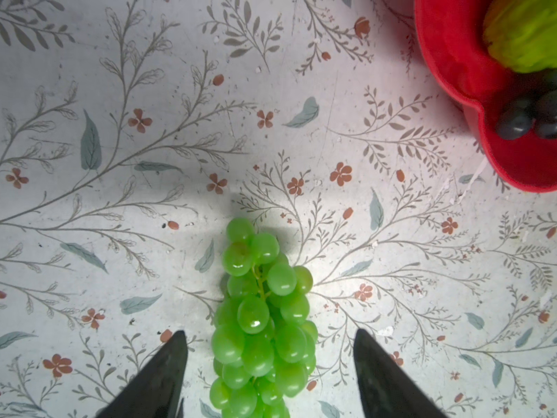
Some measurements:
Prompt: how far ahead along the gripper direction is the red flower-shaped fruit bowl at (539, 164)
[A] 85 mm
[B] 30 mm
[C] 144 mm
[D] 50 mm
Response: [A] 85 mm

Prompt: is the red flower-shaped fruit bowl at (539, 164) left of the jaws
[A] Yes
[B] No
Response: [B] No

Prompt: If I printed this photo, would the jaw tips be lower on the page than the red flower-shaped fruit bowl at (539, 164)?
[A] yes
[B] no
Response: [A] yes

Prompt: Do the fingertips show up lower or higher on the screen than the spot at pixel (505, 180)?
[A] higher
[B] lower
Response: [B] lower

